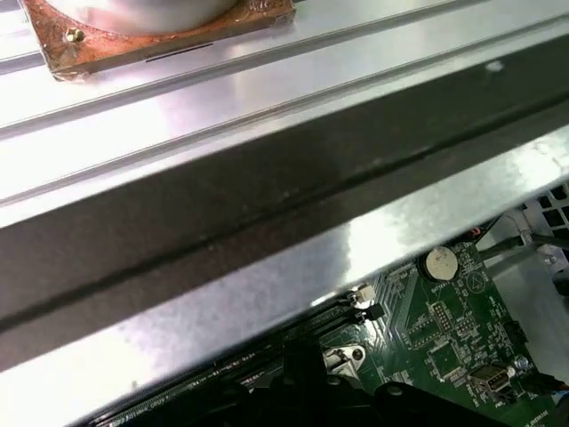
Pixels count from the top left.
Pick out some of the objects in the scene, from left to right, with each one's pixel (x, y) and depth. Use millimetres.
- copper plate: [71, 49], 203 mm
- green circuit board: [431, 337], 194 mm

